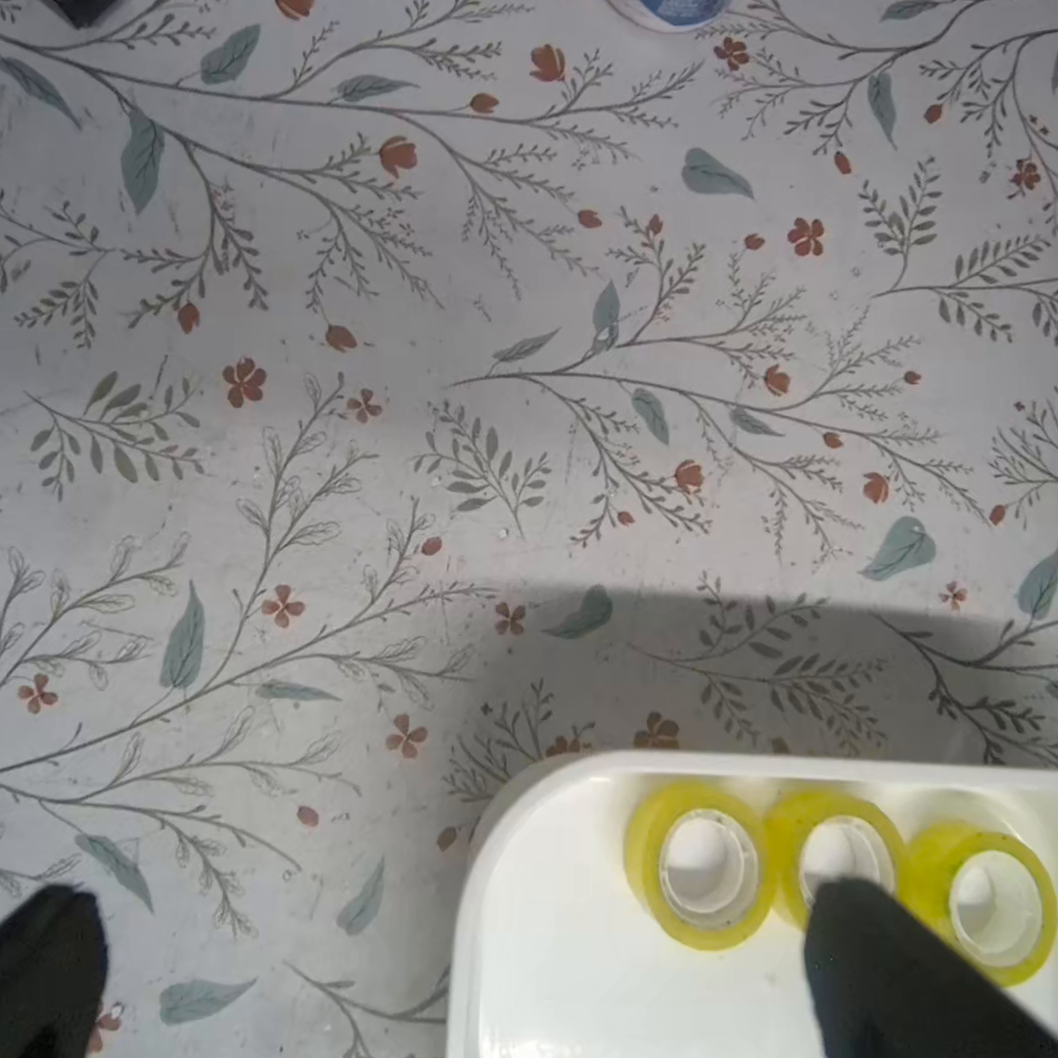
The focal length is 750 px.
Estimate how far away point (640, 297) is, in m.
0.302
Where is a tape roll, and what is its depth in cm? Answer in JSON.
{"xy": [696, 837], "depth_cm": 27.3}
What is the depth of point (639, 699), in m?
0.281
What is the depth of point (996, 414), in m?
0.310
